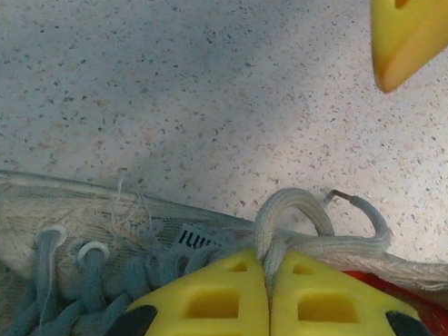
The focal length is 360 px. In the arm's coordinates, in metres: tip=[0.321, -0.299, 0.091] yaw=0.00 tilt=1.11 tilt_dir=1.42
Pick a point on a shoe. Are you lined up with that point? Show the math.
Shoe: pixel (70, 251)
Where the gripper would land if lowered vertically: (218, 318)
Gap right in the image ≈ -0.056 m
Gap up in the image ≈ 0.009 m
Image right, in the arm's axes = (cos(yaw), sin(yaw)) = (cos(0.00), sin(0.00)) = (1.000, 0.000)
Image up, in the arm's axes = (-sin(yaw), cos(yaw)) = (0.000, 1.000)
Move = gap right * image right + gap up * image up = -0.056 * (1.000, 0.000) + 0.009 * (0.000, 1.000) = (-0.056, 0.009) m
Goal = tip + move = (0.321, -0.299) + (-0.056, 0.009) = (0.265, -0.290) m
Length of the move = sqrt((-0.056)^2 + 0.009^2) = 0.057 m
Lined up (within 0.02 m)? 0.057 >= 0.02, so no
